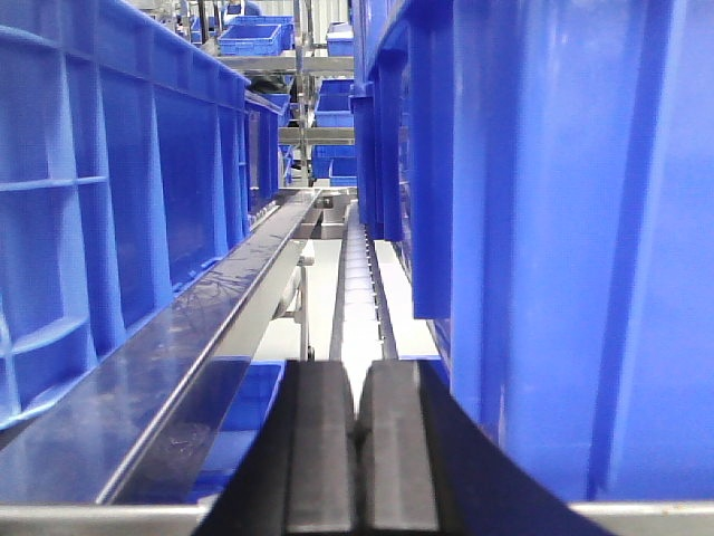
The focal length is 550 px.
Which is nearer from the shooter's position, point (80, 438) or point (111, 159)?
point (80, 438)

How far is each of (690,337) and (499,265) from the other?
58mm

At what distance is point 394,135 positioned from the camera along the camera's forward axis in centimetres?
47.5

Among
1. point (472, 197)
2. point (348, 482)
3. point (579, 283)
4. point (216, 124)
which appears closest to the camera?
point (348, 482)

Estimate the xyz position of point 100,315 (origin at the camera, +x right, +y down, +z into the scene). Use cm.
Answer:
(-11.5, 3.0, 25.2)

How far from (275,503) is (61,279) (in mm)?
204

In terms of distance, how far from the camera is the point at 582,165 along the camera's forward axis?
0.148m

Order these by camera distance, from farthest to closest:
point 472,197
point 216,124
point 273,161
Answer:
1. point 273,161
2. point 216,124
3. point 472,197

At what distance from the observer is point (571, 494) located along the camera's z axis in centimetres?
18.1

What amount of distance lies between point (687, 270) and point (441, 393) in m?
0.103

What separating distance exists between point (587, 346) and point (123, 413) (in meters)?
0.164

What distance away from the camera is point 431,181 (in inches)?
10.35

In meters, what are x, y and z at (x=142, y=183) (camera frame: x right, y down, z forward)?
(-0.118, -0.037, 0.307)

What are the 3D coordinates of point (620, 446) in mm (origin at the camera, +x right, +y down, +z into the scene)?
(82, 60, 171)

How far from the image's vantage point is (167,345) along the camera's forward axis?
0.247 m

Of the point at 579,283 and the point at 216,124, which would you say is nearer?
the point at 579,283

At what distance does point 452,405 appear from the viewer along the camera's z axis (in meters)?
0.090

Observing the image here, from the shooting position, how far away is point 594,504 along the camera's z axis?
0.172m

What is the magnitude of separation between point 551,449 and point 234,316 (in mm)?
182

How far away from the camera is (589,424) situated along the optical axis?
17.4 centimetres

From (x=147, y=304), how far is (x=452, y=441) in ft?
0.878

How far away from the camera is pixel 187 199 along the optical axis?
386 millimetres

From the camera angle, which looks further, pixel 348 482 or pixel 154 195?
pixel 154 195
